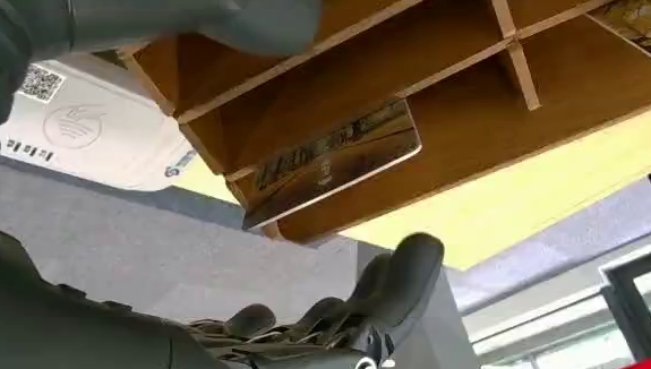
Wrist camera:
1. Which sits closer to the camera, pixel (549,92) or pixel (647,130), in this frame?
Pixel (549,92).
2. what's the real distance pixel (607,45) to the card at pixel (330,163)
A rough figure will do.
Roughly 100 millimetres.
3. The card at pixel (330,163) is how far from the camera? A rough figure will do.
Roughly 147 millimetres.
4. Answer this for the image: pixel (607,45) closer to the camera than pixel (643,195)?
Yes.
